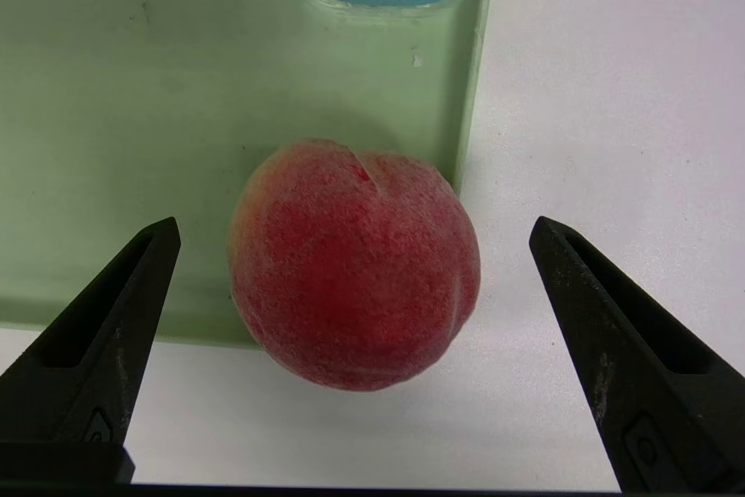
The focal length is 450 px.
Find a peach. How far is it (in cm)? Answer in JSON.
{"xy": [355, 252], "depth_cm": 10.4}
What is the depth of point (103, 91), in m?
0.152
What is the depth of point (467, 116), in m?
0.152
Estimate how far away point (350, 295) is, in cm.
10.6
